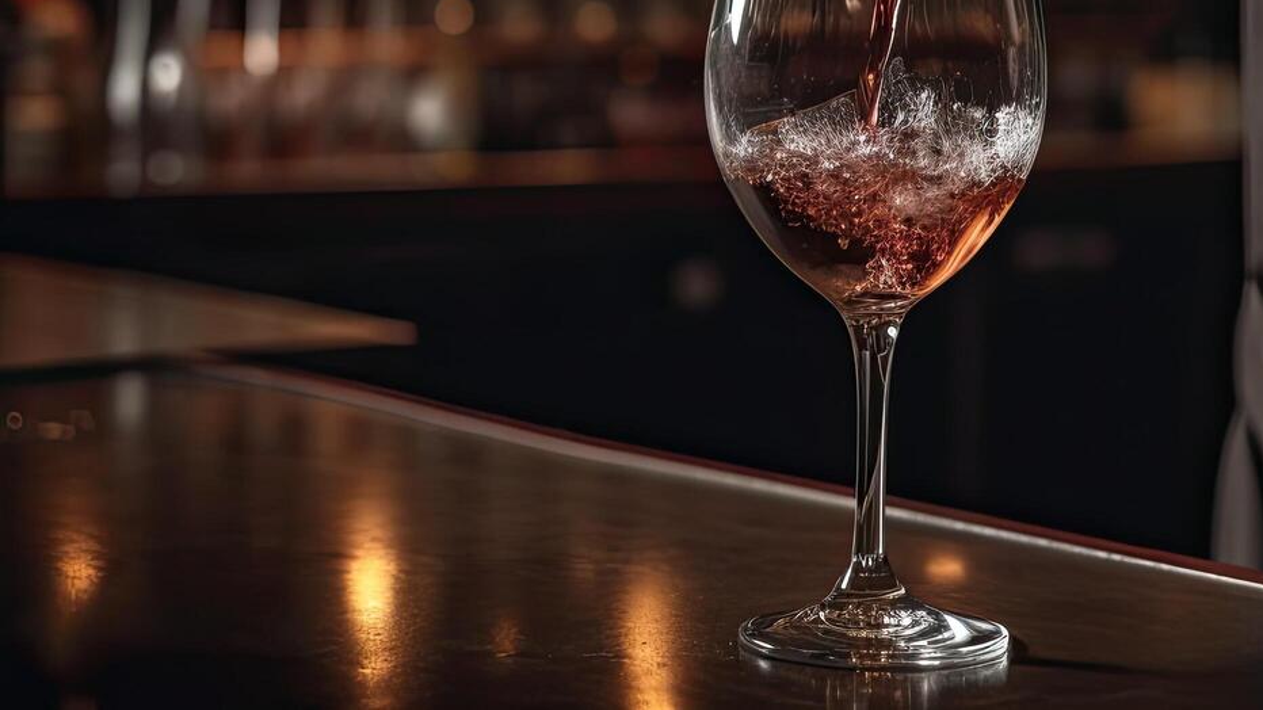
what is distance of the glass foot at (876, 634) to the camera
Roughly is fine. Reply in plain English. -> I'd say 0.94m.
What is the distance between the camera and the wine glass at (873, 171)? Roughly is fine. Reply in plain English. -> Estimated at 0.96m.
is the camera less than 2m away from the surface at (816, 31)
(yes/no) -> yes
Calculate the distance from the wine glass at (873, 171) to the glass foot at (876, 634). Roughly is fine. Reply in plain English. -> They're about 0.12m apart.
What's the z-distance of the surface at (869, 65) from the camera? Roughly is fine. Reply in plain English. -> Its depth is about 0.96m.
How far off is the surface at (889, 145) from whoever took this picture? Roughly is fine. Reply in plain English. -> Close to 0.96m.
